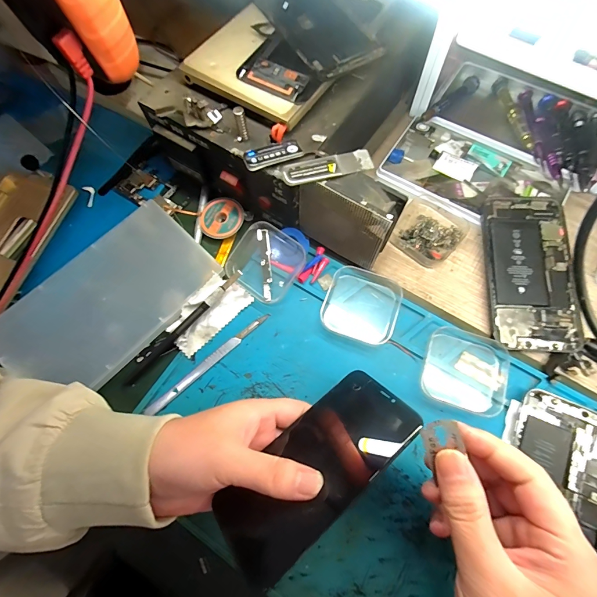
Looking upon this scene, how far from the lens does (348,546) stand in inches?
9.37

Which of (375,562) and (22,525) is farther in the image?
(375,562)

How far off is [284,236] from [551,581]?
0.912 feet

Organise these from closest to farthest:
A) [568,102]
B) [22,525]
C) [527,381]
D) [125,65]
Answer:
[22,525] → [125,65] → [527,381] → [568,102]

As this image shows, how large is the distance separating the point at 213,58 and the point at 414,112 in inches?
8.83

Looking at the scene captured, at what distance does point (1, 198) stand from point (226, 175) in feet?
0.79

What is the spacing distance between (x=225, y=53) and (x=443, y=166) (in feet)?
0.79

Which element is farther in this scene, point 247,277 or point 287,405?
point 247,277

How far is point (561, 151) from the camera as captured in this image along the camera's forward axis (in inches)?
13.10

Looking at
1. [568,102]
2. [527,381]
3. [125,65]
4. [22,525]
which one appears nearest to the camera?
[22,525]

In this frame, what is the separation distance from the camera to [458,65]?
1.259ft

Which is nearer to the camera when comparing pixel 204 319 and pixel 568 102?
pixel 204 319

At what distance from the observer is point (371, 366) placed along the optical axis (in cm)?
28.3

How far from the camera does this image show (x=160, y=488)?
19.3cm

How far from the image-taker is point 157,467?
0.19 metres

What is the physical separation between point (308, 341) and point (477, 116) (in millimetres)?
343

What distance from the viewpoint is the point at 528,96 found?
0.37m

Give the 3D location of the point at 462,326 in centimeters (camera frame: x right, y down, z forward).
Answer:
(14.8, 2.5, 29.6)

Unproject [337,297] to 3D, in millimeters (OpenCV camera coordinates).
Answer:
(36, -1, 300)

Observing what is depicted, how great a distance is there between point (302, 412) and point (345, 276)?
12.8 cm

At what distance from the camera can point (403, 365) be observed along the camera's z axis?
0.922 ft

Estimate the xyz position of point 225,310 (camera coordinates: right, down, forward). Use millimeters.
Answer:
(-67, 11, 300)

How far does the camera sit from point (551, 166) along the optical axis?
32.6 centimetres
